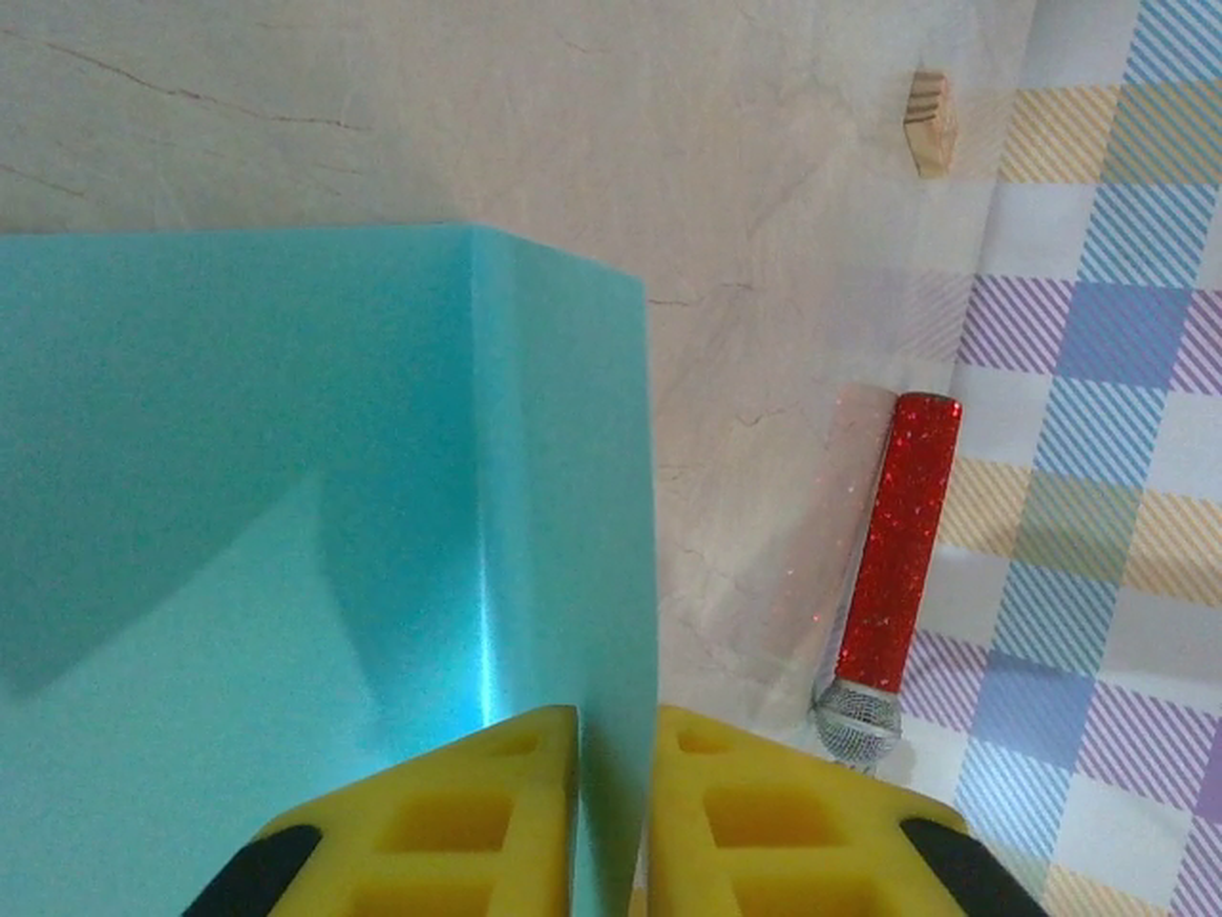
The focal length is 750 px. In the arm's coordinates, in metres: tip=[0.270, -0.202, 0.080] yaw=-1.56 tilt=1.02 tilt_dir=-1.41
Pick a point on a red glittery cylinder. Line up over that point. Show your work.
Red glittery cylinder: at (919, 457)
Spot straight below the gripper: (294, 616)
Gap right in the picture ≈ 0.412 m
Gap up in the picture ≈ -0.085 m, ignoring height (the point only appears above the landing spot because of the viewpoint)
Picture right, in the arm's axes = (cos(yaw), sin(yaw)) = (cos(-1.56), sin(-1.56)) = (0.011, -1.000)
Picture up, in the arm's axes = (-sin(yaw), cos(yaw)) = (1.000, 0.011)
Move = gap right * picture right + gap up * picture up = 0.412 * (0.011, -1.000) + (-0.085) * (1.000, 0.011) = (-0.080, -0.413) m
New position = tip + move = (0.270, -0.202) + (-0.080, -0.413) = (0.190, -0.615) m
Length of the move = sqrt((-0.080)^2 + (-0.413)^2) = 0.421 m
Lined up before moving (within 0.02 m)? 0.421 >= 0.02, so no
